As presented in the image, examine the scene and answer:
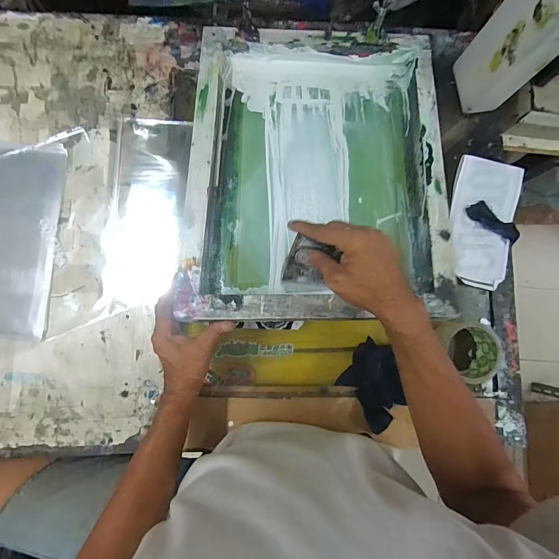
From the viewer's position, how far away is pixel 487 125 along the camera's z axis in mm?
574

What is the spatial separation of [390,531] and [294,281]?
0.275m

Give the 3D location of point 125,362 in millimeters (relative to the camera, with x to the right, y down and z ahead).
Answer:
(-236, 126, 510)

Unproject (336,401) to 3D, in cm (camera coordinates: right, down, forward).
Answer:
(8.9, 19.1, 52.2)

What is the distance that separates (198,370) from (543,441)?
155.1cm

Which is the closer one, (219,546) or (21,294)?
(219,546)

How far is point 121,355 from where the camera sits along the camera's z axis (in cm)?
51.2

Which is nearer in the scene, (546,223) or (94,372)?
(94,372)

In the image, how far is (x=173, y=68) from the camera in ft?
1.832

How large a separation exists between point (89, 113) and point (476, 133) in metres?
0.657

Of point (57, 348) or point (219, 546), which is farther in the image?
point (57, 348)

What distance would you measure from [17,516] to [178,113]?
63.5 centimetres

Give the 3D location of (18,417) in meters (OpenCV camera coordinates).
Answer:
(-0.386, 0.205, 0.494)

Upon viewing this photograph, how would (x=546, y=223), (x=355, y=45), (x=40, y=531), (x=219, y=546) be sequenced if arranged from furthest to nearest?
(x=546, y=223) > (x=355, y=45) > (x=40, y=531) > (x=219, y=546)

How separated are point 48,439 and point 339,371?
17.63 inches

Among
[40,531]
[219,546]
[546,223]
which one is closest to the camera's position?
[219,546]

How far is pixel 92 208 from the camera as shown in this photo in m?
0.531

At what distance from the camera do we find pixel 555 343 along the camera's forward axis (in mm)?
1327

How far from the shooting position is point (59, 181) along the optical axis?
53.0 cm

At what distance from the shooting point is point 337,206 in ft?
1.620

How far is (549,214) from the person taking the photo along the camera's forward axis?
4.160 ft

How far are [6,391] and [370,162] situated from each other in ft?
2.119

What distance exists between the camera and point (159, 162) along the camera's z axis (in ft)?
1.788
